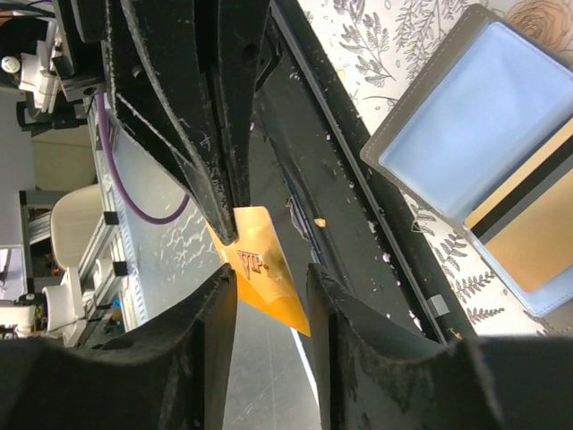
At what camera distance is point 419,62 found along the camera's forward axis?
0.888 ft

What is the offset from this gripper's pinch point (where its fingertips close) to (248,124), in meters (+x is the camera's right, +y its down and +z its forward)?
(-0.009, -0.056, 0.004)

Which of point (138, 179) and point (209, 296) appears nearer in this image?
point (209, 296)

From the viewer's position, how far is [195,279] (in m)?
0.507

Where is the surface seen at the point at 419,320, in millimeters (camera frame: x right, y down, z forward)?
(92, 73, 271)

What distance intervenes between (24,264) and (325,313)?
2.544 meters

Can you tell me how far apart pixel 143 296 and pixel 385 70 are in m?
0.534

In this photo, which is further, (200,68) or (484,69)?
(484,69)

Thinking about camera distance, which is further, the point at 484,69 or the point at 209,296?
the point at 484,69

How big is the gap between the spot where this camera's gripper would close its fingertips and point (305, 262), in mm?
202

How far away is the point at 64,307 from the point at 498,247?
95.5 centimetres

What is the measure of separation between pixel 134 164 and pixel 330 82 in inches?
18.15

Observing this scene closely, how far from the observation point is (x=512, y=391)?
0.030 m

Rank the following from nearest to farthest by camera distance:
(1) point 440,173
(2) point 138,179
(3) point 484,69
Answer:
(3) point 484,69 → (1) point 440,173 → (2) point 138,179

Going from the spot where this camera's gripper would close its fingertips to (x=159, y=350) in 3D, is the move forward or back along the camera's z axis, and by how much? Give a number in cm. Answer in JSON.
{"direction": "back", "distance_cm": 8.6}

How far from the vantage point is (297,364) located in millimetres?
357

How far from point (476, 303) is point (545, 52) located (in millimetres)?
143

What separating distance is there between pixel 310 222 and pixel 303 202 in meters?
0.020

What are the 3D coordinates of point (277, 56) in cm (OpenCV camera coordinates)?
(-1.0, -15.5, 38.1)

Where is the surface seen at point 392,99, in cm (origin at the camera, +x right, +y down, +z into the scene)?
(7.7, -8.4, 28.7)

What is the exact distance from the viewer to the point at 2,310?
885mm

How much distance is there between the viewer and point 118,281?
72.9cm

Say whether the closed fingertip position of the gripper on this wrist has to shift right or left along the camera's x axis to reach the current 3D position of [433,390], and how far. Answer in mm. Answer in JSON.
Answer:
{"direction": "right", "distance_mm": 19}

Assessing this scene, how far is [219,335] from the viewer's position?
85 mm

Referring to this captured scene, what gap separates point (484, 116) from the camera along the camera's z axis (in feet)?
0.699

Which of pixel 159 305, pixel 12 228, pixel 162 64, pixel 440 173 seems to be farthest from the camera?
pixel 12 228

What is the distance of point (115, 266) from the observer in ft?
2.296
